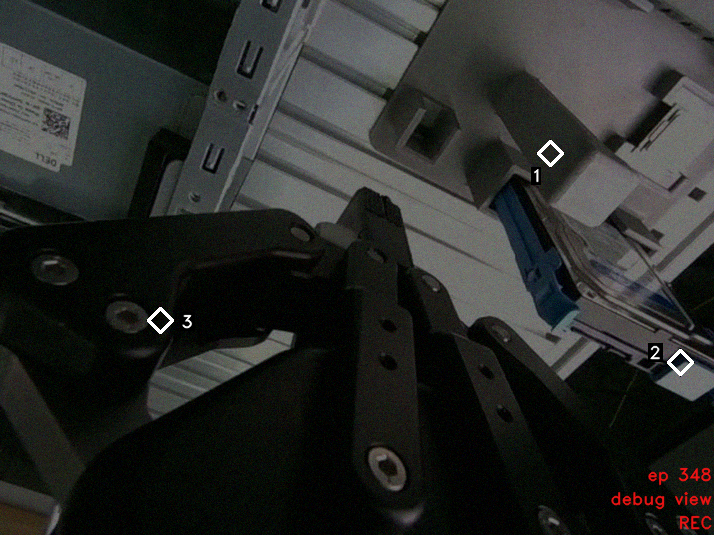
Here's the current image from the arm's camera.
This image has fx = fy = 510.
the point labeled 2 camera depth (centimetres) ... 25
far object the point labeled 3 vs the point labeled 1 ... point labeled 1
